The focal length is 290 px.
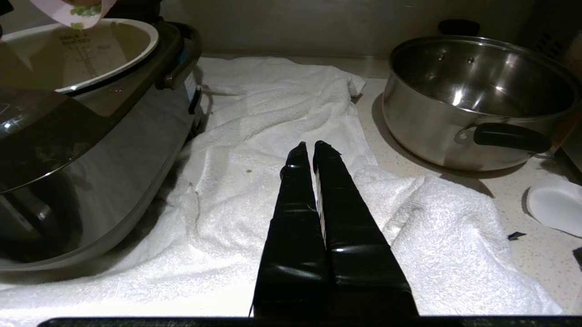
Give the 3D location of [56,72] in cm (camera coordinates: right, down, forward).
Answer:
(-30.6, -12.1, 37.9)

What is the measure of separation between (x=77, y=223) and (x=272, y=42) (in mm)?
514

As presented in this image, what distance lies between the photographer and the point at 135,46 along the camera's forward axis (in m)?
0.37

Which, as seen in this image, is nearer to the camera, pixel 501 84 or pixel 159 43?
pixel 159 43

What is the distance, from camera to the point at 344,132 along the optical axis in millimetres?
449

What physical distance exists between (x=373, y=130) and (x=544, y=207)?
239mm

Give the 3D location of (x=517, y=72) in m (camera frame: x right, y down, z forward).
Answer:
(0.344, -0.142, 0.446)

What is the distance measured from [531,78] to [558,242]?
0.24 m

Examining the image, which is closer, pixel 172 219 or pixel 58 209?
pixel 58 209

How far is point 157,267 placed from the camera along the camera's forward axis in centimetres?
29.9

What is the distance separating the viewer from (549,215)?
358 mm

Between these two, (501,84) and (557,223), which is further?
(501,84)

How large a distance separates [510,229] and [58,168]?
1.500 feet

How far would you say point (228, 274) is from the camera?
0.29 meters

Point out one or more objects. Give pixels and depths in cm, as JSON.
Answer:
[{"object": "white towel", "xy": [282, 136], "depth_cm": 44.4}, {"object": "steel pan", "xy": [478, 95], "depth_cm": 47.9}]

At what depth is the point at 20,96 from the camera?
202 mm

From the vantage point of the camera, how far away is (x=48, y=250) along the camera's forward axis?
25.0 cm

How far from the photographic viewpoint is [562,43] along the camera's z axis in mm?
429
